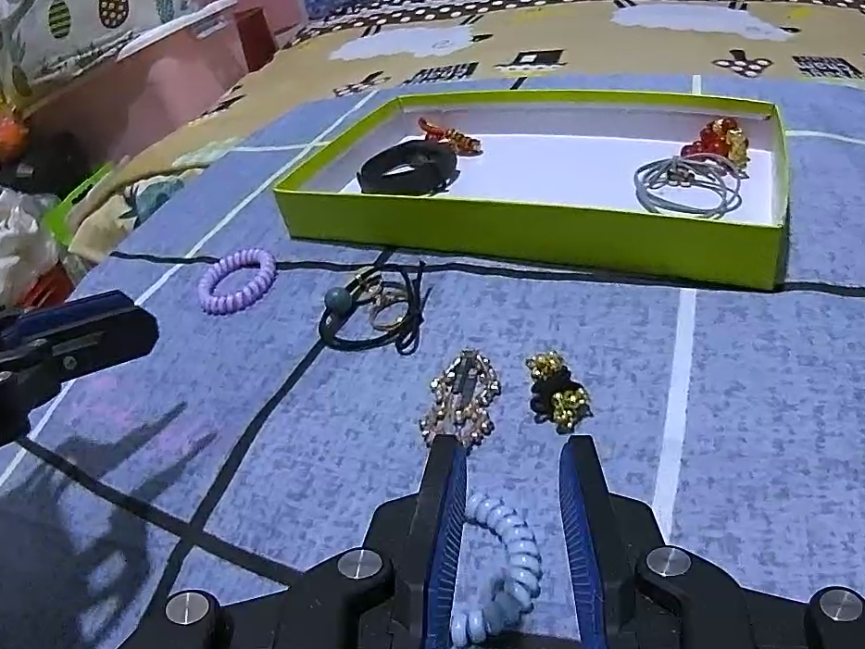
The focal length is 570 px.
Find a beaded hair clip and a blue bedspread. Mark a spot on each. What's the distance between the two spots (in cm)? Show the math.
Beaded hair clip: at (464, 399), depth ≈ 21.2 cm
Blue bedspread: at (837, 413), depth ≈ 17.7 cm
Offset across the image ≈ 13.4 cm
Depth offset = 21.2 - 17.7 = 3.5 cm
Total distance = √(offset across the image² + depth offset²) = √(13.4² + 3.5²) = 13.8 cm
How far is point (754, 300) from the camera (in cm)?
22.8
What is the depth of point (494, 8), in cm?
112.0
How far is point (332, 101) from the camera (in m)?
0.545
